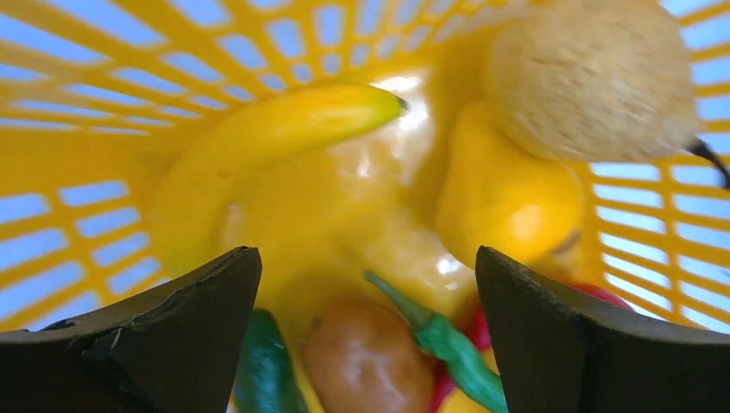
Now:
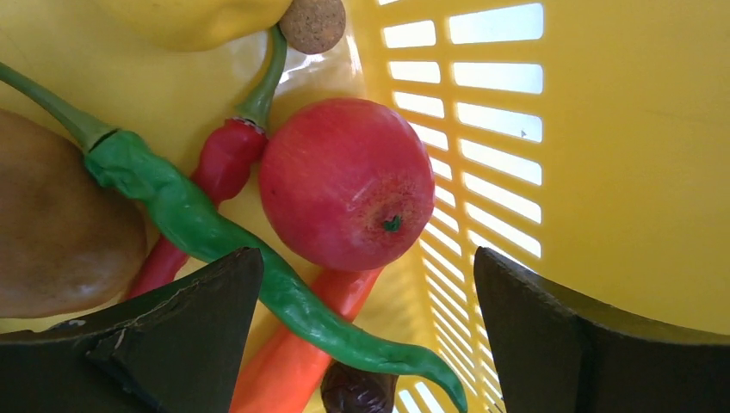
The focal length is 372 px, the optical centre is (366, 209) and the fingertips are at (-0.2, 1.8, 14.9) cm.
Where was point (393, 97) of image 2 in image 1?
[604, 276]
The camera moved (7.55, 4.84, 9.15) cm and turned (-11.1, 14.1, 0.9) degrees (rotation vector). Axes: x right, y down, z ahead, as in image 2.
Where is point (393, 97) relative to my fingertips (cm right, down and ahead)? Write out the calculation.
Same point in image 1: (604, 276)
Lens distortion: small
Without the rotation = (604, 276) rotated by (11.1, -14.1, -0.9) degrees = (489, 197)
Parallax in y = 197 - 97 = 100 px
Pixels from centre = 197 - 209 = -12 px
Depth = (focal length × move down - pixels from centre × move ahead) / parallax = (372 × 4.84 - (-12) × 9.15) / 100 = (1800.48 - (-109.8)) / 100 = 1910.28 / 100 = 19.1 cm
Right of the camera = (x - centre x) × depth / focal length = (393 - 366) × 19.1 / 372 = 1.4 cm
Down from the camera = (y - centre y) × depth / focal length = (97 - 209) × 19.1 / 372 = -5.8 cm
From the fingertips = (right, down, depth) - fingertips = (1.4, -5.8, 19.1) - (-0.2, 1.8, 14.9) = (1.6, -7.6, 4.2) cm
Would the fingertips close on that exact spot? no
